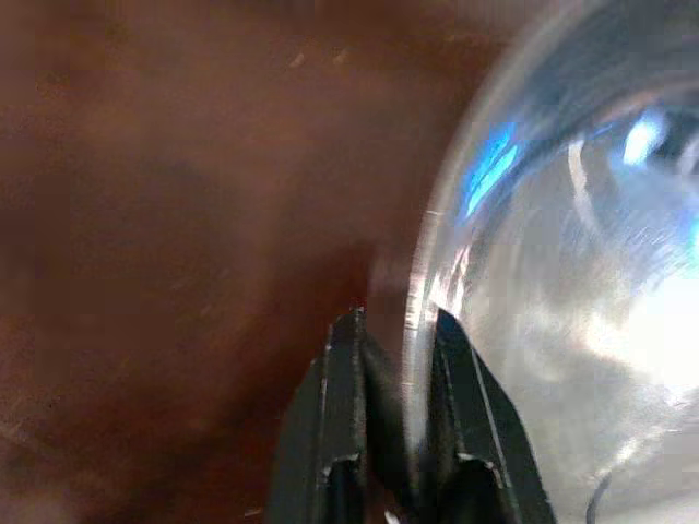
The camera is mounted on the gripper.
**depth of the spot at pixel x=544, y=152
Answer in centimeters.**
around 11.8 cm

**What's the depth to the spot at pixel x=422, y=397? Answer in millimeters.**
around 77 mm

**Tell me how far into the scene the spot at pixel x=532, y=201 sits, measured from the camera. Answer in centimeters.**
around 12.0 cm

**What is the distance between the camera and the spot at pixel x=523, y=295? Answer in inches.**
around 4.7 in

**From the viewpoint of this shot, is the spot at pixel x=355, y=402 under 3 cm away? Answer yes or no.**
no

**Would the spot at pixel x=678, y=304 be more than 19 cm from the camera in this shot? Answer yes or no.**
no

